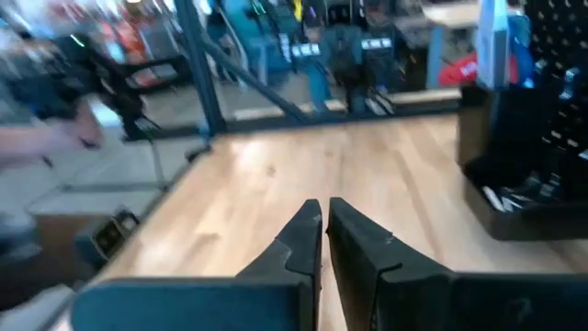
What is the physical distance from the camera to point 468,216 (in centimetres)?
35.5

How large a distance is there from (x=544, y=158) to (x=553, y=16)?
0.179 m

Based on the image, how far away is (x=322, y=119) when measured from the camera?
70.8 centimetres

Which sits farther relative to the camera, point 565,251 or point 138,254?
point 138,254

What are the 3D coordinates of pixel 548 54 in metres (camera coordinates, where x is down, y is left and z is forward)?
(-0.137, -0.321, 0.369)

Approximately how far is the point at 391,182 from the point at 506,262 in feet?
0.580

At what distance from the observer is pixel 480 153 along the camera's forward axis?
37.4cm

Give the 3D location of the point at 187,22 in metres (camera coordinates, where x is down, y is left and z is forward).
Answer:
(-0.328, 0.244, 0.686)

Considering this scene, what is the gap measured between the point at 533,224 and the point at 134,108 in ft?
2.903

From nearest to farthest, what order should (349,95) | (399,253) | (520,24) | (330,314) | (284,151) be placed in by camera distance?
(399,253) < (330,314) < (520,24) < (284,151) < (349,95)

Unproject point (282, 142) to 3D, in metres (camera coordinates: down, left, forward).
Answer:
(-0.046, 0.022, 0.623)

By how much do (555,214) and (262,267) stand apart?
337 millimetres

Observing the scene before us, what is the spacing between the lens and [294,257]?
0.064 m

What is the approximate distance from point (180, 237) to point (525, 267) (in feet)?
1.278

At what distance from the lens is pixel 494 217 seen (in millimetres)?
296

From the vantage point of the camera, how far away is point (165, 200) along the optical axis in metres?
0.484

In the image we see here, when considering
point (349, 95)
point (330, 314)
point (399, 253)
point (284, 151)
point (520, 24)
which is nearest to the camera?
point (399, 253)

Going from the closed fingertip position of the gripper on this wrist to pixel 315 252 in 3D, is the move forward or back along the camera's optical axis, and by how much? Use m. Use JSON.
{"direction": "back", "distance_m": 0.041}

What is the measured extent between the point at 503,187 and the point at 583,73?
149mm

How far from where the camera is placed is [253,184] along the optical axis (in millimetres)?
493

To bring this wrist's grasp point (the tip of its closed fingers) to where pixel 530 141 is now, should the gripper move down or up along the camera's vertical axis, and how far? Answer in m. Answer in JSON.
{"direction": "up", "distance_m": 0.045}

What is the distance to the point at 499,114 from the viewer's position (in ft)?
1.098

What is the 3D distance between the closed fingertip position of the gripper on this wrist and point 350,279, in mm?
33

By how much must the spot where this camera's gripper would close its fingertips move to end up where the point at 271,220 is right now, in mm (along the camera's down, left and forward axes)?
(57, 40, 293)

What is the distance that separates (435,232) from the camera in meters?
0.340

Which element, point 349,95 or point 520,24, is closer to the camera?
point 520,24
